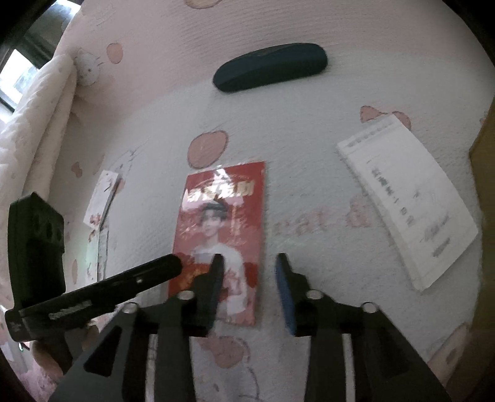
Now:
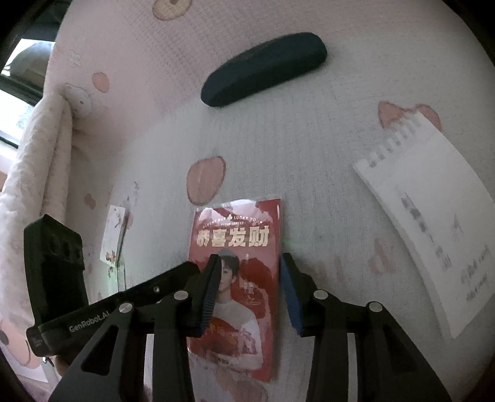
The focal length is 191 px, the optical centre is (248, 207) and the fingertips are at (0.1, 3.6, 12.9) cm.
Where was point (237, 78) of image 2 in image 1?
[249, 69]
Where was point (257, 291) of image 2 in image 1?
[243, 232]
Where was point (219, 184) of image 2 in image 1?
[220, 153]
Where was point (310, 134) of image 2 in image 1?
[303, 120]
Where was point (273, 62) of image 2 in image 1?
[283, 62]
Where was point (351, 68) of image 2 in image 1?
[345, 75]
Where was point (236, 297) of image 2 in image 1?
[223, 240]
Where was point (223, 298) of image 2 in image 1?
[211, 242]
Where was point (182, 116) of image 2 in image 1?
[189, 93]
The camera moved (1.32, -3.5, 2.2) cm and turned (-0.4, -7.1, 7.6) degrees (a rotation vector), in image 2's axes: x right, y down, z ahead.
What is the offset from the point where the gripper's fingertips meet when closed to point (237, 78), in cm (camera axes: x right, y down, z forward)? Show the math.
Match in image 1: (249, 69)
Lens distortion: too large to triangulate
Depth ≈ 16.3 cm
Right of the camera ≈ -1.2 cm
Down from the camera ≈ -13.3 cm
Offset = (right, down, depth) - fingertips = (-1.2, -13.3, 16.3) - (0.1, 3.6, 12.9) = (-1.3, -16.9, 3.4) cm
Between the fingers? no
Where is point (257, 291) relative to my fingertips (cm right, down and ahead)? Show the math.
Match in image 1: (243, 232)
Lens distortion: too large to triangulate
Depth ≈ 11.6 cm
Right of the camera ≈ 0.6 cm
Down from the camera ≈ 5.6 cm
Offset = (right, down, depth) - fingertips = (0.6, 5.6, 11.6) - (0.1, 3.6, 12.9) = (0.5, 2.0, -1.3) cm
Between the fingers? maybe
